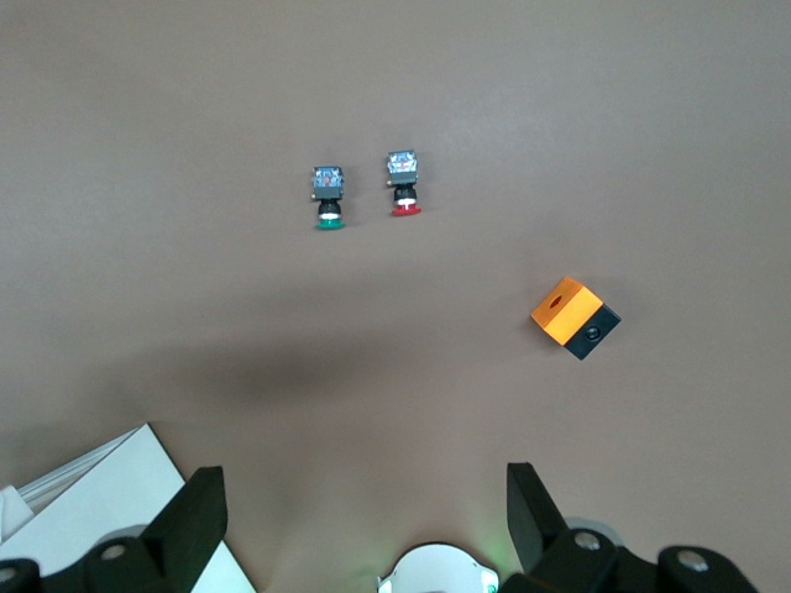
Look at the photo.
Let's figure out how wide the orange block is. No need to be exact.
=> 70 mm
